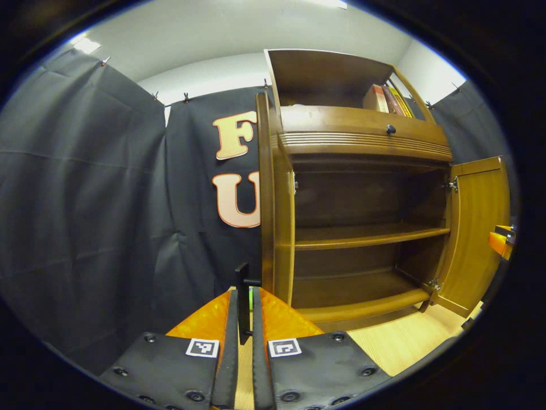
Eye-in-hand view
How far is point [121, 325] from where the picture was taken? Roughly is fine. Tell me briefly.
Roughly 0.39 m from the viewpoint.
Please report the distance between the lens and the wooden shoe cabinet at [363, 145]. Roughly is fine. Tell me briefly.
It's roughly 0.38 m from the lens.
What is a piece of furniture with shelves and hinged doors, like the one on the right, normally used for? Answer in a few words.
Storing things
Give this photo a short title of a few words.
Gripper Facing an Open Cabinet
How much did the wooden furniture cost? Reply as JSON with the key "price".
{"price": "can't tell from the photo"}
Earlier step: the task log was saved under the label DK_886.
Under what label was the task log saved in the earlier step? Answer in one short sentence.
The task log was saved under the label DK_886.
